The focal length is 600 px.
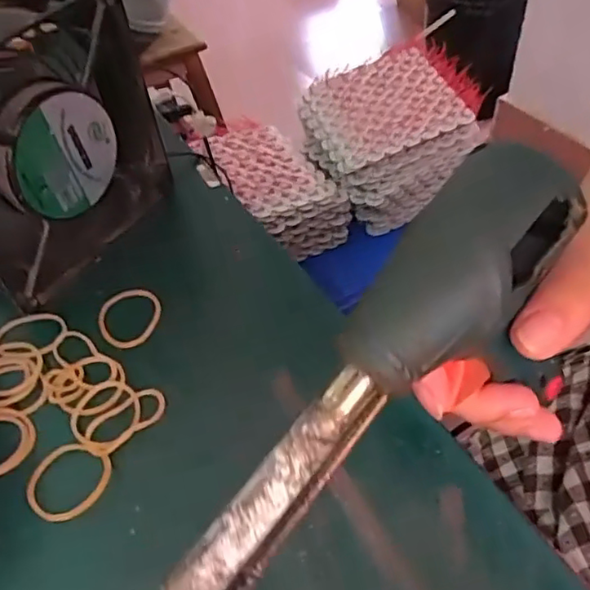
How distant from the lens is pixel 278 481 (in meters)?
0.167

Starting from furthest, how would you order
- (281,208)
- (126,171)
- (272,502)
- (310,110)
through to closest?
1. (310,110)
2. (281,208)
3. (126,171)
4. (272,502)

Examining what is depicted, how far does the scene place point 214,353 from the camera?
0.934 ft

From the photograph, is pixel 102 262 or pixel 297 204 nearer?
pixel 102 262

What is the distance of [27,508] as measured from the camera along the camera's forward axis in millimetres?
239

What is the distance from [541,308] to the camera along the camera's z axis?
205 millimetres

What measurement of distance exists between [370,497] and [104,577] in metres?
0.103

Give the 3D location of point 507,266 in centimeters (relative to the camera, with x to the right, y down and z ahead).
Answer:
(6.3, -0.8, 17.9)

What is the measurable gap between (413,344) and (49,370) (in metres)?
0.183

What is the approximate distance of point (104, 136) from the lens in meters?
0.309

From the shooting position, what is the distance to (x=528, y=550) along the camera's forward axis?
0.216m

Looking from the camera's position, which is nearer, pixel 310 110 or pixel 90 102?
pixel 90 102

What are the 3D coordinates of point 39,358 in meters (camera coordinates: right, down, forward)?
(-0.121, 0.030, 0.288)

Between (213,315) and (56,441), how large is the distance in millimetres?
92

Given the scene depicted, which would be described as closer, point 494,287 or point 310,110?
point 494,287

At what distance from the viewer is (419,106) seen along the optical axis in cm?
98.1

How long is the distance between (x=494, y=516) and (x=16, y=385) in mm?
214

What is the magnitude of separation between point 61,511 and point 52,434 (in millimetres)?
36

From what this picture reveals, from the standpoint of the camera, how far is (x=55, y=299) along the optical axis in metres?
0.312

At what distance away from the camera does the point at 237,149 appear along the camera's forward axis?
39.82 inches

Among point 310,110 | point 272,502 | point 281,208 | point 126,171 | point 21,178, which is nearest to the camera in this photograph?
point 272,502

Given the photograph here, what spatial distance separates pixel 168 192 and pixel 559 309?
0.785 feet

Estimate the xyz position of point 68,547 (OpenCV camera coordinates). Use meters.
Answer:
(-0.086, 0.095, 0.227)
